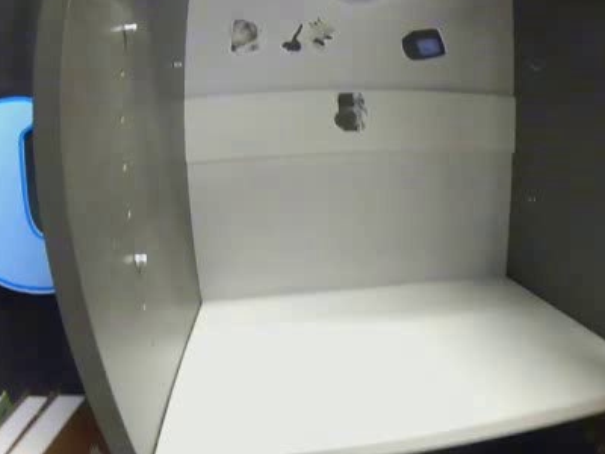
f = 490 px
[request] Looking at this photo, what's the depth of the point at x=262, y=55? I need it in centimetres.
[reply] Its depth is about 49.3 cm.
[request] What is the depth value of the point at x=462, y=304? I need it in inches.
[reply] 18.2 in from the camera.
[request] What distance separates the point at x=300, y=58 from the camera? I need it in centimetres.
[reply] I'd say 49.6 cm.
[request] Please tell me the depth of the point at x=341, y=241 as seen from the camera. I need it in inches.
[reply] Depth: 20.8 in.
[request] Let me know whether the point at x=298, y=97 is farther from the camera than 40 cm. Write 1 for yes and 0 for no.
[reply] 1
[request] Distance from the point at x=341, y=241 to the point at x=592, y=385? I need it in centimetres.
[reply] My estimate is 31.5 cm.
